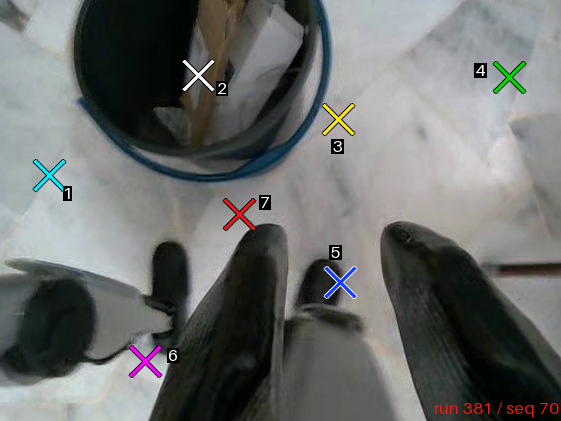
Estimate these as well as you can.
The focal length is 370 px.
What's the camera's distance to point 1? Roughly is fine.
~70cm
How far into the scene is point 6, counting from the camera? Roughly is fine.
~67cm
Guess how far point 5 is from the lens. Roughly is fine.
~65cm
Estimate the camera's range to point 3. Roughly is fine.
~65cm
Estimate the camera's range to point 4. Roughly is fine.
~64cm
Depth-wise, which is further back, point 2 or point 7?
Point 7
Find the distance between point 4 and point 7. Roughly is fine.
~53cm
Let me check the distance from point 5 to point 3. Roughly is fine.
~29cm
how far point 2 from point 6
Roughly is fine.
~50cm
